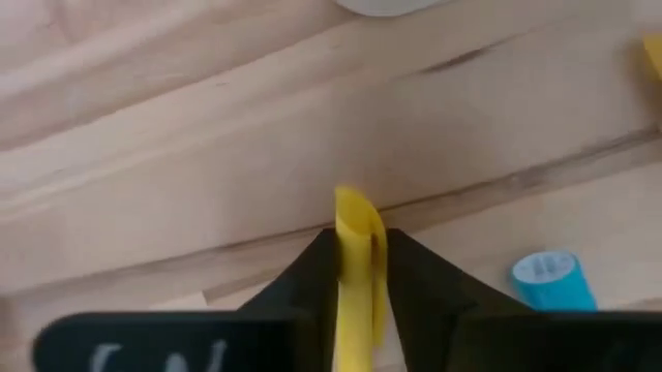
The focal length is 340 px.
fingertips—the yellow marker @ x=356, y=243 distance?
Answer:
1.5 cm
